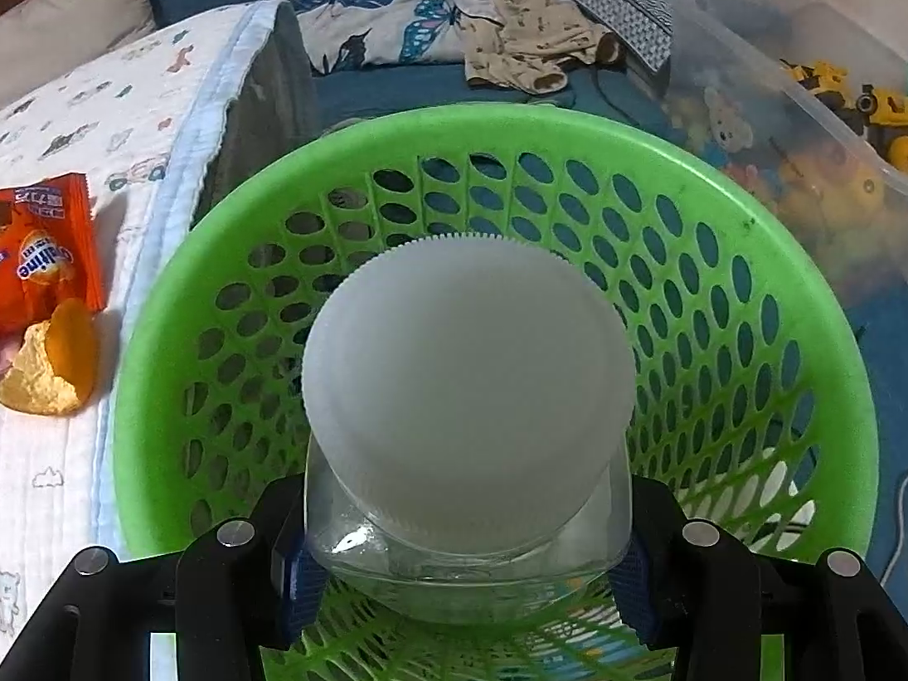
1. What is the 3D position of the white ribbed lid relative to the camera, given as x, y, z in meters with axes x forward, y right, z down?
(0.068, 0.000, 0.009)
